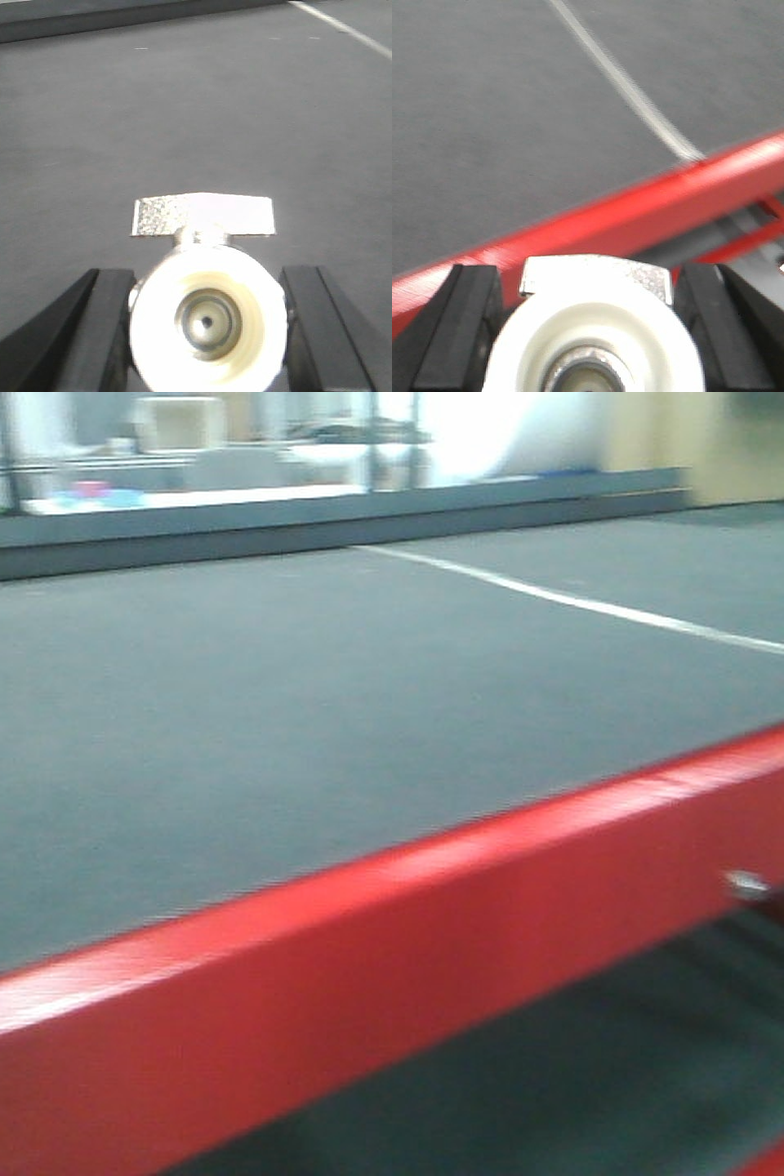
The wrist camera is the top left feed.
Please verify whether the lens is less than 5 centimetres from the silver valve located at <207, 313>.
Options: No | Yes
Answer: No
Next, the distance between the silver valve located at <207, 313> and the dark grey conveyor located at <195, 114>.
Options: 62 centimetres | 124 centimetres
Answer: 62 centimetres
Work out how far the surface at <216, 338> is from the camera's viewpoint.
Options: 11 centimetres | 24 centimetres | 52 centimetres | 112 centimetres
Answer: 11 centimetres
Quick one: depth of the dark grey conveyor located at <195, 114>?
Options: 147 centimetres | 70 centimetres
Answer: 70 centimetres
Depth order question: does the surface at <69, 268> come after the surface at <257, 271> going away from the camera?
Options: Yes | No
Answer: Yes
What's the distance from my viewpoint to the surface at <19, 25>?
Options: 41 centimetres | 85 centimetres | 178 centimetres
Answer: 85 centimetres
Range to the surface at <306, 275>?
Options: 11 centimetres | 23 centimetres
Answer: 11 centimetres
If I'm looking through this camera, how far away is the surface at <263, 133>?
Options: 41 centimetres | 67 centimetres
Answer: 67 centimetres
